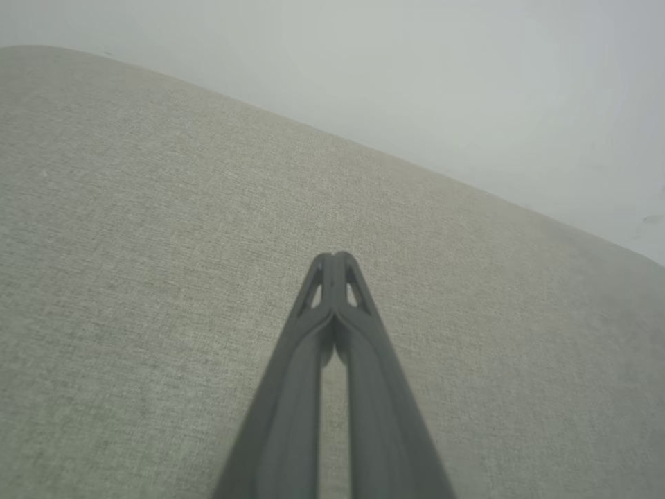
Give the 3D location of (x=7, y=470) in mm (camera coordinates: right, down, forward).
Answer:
(-126, 86, 130)

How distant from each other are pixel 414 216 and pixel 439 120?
0.335 m

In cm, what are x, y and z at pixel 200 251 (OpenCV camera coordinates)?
(-8.7, 0.1, 22.6)

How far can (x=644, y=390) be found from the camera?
0.277 meters

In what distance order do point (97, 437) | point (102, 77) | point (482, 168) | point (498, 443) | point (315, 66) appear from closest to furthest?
point (97, 437) → point (498, 443) → point (102, 77) → point (315, 66) → point (482, 168)

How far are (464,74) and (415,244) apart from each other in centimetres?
39.5

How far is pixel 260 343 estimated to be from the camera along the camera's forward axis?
19.7cm

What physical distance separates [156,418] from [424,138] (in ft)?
1.957

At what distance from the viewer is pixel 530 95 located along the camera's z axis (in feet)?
1.822

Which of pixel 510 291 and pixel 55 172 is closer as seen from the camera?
pixel 55 172

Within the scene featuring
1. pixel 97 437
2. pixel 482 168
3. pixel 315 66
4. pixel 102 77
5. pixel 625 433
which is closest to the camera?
pixel 97 437

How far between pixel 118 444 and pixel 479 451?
0.189 metres

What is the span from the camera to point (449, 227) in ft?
1.161

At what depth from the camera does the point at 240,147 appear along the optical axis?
1.100ft

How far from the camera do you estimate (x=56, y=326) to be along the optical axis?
16.9 cm

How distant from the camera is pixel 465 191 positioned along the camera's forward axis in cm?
44.9

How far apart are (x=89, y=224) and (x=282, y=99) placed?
456mm

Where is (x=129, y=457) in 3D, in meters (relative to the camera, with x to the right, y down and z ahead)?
(-0.086, 0.088, 0.146)

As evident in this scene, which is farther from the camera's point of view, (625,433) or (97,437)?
(625,433)

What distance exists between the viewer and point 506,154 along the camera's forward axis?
62.8 centimetres

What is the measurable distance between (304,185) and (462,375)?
0.678ft

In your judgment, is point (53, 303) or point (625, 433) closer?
point (53, 303)

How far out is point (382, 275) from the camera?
0.868ft
